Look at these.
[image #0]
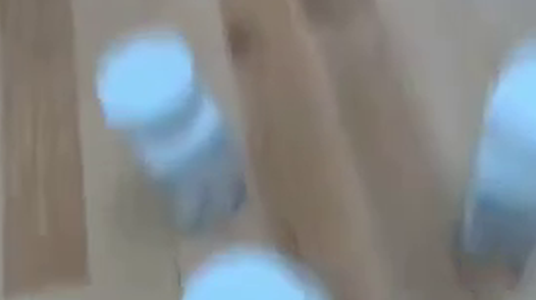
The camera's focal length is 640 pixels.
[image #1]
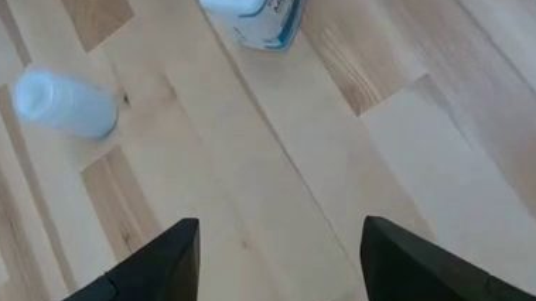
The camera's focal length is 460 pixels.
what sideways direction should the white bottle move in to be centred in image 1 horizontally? right
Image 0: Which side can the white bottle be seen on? left
